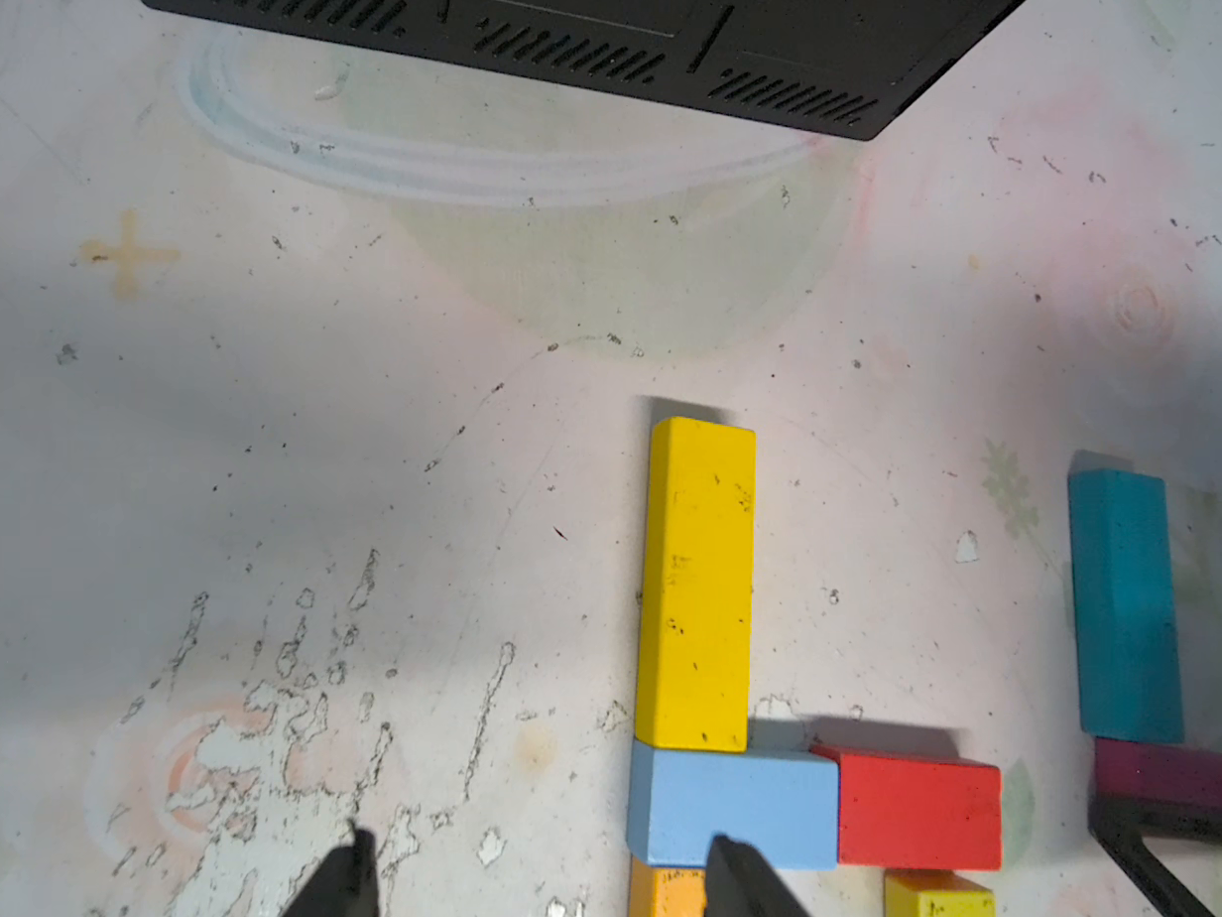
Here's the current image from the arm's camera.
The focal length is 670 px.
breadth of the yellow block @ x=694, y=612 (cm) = 3.3
